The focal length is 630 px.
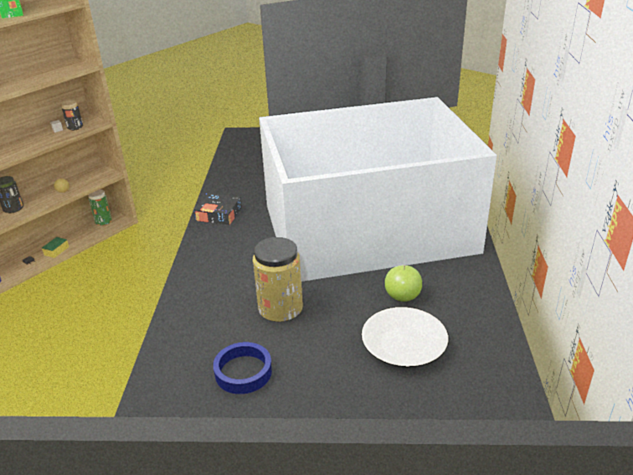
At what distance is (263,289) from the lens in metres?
1.098

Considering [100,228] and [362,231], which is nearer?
[362,231]

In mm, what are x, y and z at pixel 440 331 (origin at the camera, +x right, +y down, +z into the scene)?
(211, 159, 1074)

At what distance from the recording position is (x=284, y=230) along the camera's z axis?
3.901 feet

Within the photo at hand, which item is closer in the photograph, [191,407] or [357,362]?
[191,407]

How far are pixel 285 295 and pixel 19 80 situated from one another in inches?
66.75

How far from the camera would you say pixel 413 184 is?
1166 mm

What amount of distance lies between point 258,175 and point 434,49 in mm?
535

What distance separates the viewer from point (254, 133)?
1818mm

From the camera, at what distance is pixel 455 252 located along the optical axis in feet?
4.182

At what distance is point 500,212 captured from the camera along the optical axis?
1.726 meters

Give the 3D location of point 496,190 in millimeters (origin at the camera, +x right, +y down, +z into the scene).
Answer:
(502, -130, 1763)

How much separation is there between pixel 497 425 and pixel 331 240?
793 millimetres

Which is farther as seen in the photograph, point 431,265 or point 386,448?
point 431,265

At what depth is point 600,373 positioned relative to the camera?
41.11 inches

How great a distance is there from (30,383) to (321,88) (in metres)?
1.335

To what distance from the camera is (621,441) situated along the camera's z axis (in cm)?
40.3
